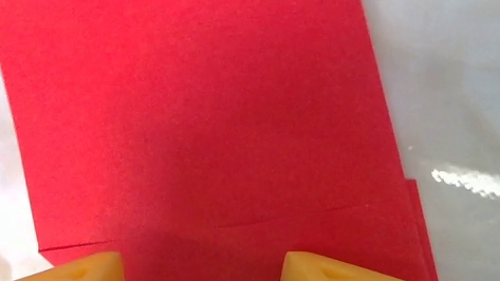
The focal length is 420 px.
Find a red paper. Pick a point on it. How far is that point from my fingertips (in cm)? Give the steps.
Where the fingertips would meet: pixel (206, 272), depth ≈ 9.3 cm
Red paper: pixel (173, 4), depth ≈ 9.9 cm
Ahead = object depth − fingertip depth = 9.9 − 9.3 = 0.6 cm
Right of the fingertips ≈ -0.8 cm
Down from the fingertips ≈ -6.2 cm
Distance = √(ahead² + right² + down²) = √(0.6² + (-0.8)² + (-6.2)²) = 6.3 cm
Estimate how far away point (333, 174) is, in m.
0.088
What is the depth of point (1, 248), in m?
0.116
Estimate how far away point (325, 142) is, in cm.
8.9
